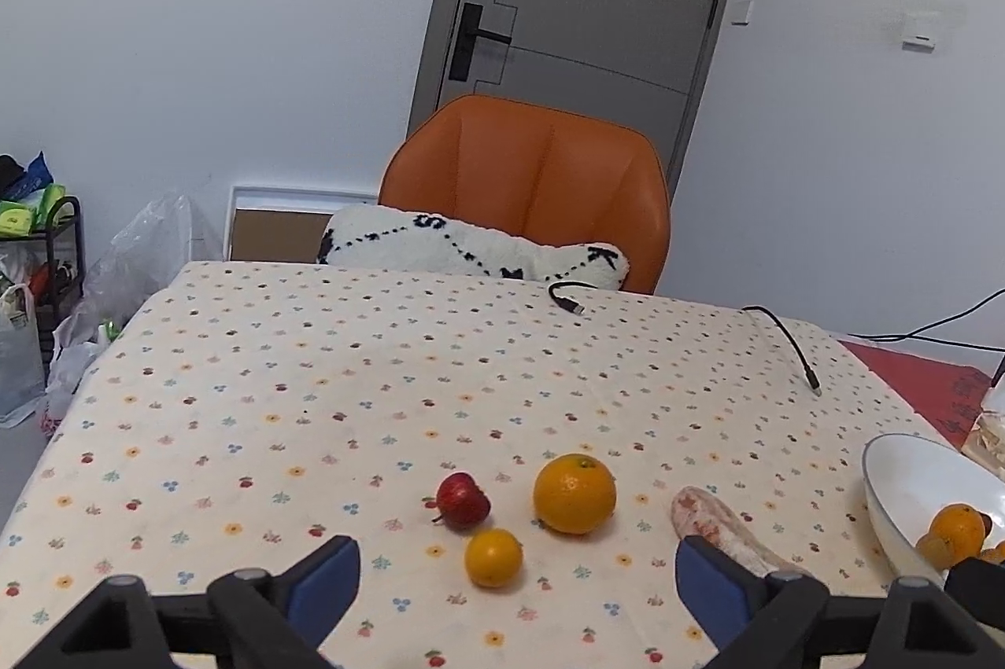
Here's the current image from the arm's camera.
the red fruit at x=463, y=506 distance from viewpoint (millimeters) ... 255
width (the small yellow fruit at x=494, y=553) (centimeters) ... 2.4
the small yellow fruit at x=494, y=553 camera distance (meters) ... 0.231
